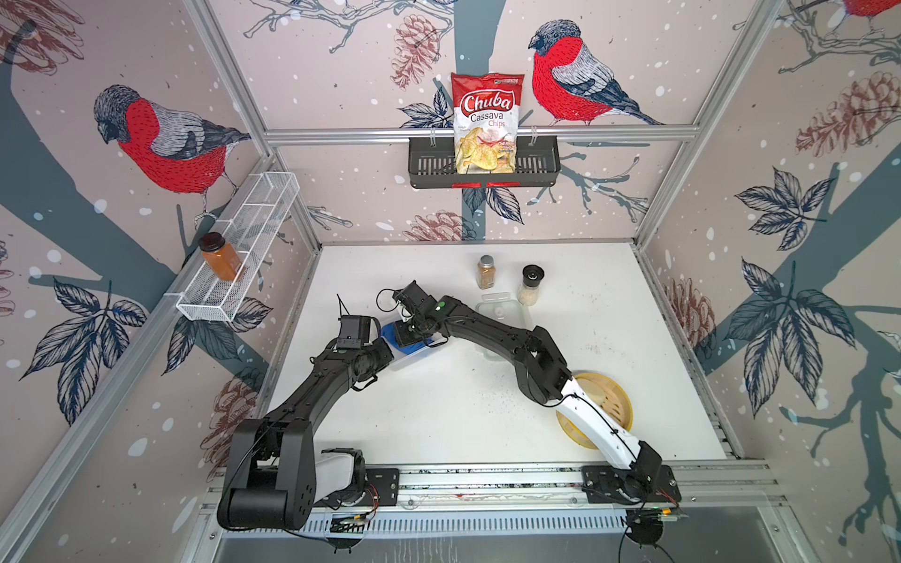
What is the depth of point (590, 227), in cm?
123.8
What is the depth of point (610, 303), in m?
1.073
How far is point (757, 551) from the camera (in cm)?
68.4
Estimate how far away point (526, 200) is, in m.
1.173
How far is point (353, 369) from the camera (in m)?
0.628
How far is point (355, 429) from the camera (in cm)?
82.9
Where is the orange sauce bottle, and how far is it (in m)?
(219, 256), 0.673 m
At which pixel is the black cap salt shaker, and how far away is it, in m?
(532, 275), 0.988 m
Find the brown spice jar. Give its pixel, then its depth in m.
(486, 270), 1.040 m
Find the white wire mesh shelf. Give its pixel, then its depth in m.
(250, 223), 0.853 m
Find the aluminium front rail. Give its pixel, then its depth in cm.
(760, 480), 76.5 cm
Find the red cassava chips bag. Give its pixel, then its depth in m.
(486, 107), 0.865 m
